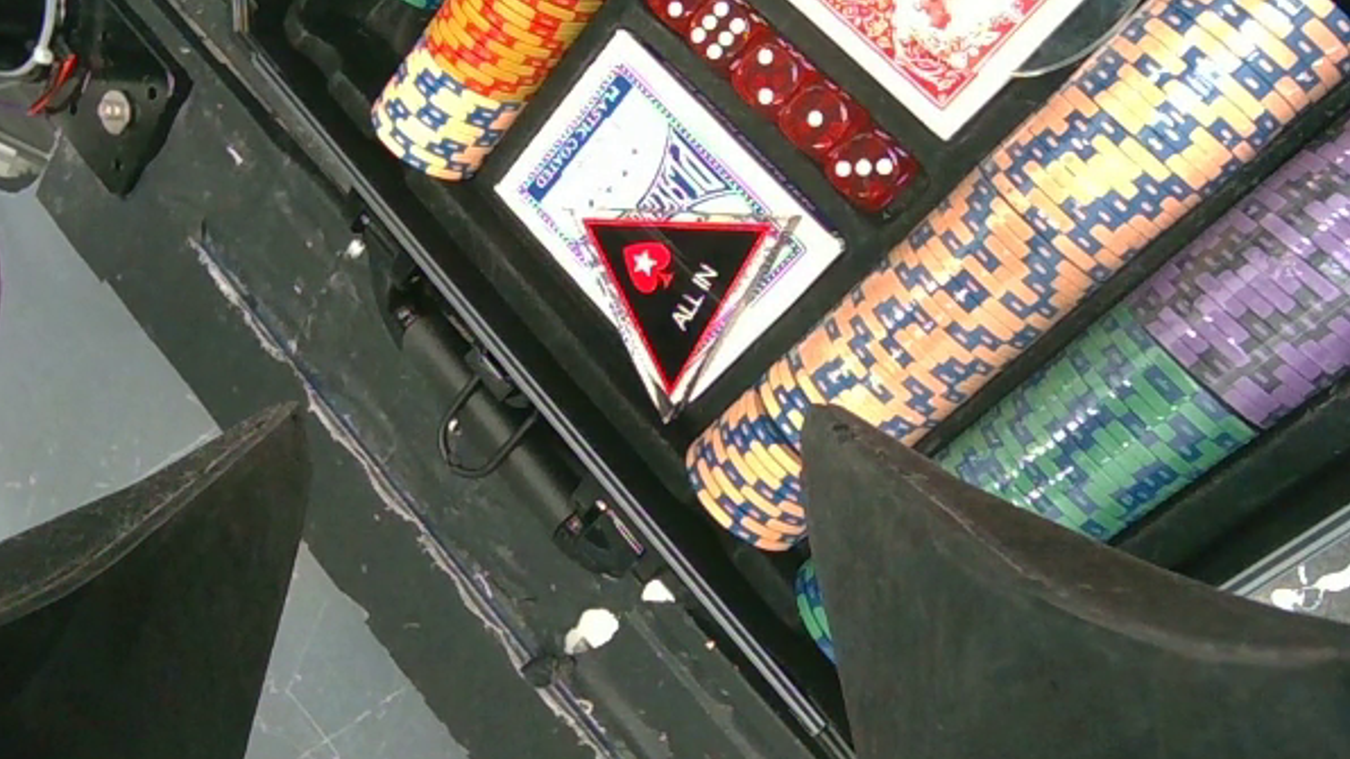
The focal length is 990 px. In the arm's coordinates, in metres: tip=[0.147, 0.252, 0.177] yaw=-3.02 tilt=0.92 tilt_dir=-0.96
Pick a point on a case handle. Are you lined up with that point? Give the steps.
Case handle: pixel (474, 422)
Spot straight below the gripper: (802, 330)
Gap right in the image ≈ -0.120 m
Gap up in the image ≈ -0.043 m
Image right, in the arm's axes = (cos(yaw), sin(yaw)) = (cos(-3.02), sin(-3.02)) = (-0.993, -0.121)
Image up, in the arm's axes = (-sin(yaw), cos(yaw)) = (0.121, -0.993)
Move = gap right * image right + gap up * image up = -0.120 * (-0.993, -0.121) + (-0.043) * (0.121, -0.993) = (0.114, 0.057) m
Target = tip + move = (0.147, 0.252) + (0.114, 0.057) = (0.261, 0.309) m
Distance to move = sqrt(0.114^2 + 0.057^2) = 0.127 m
Lined up (within 0.02 m)? 0.127 >= 0.02, so no
